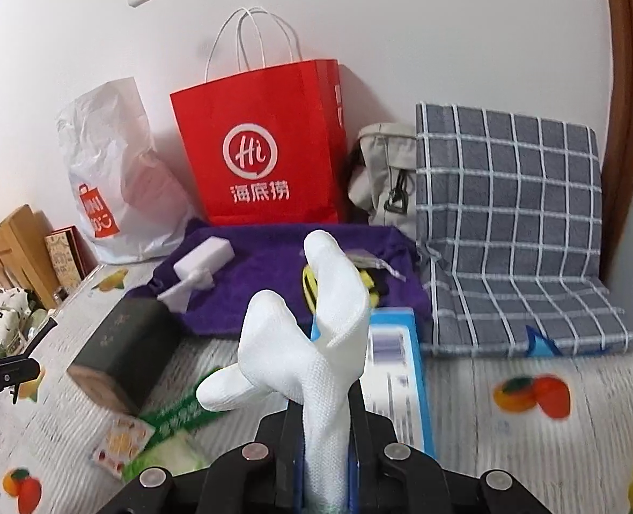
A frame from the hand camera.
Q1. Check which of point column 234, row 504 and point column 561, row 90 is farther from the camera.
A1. point column 561, row 90

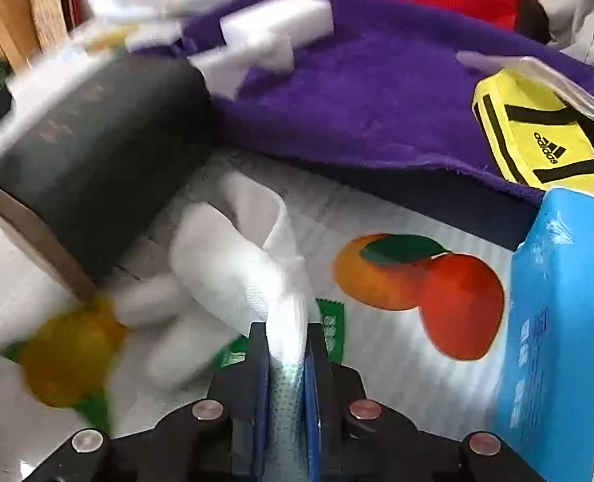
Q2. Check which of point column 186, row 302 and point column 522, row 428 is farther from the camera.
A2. point column 186, row 302

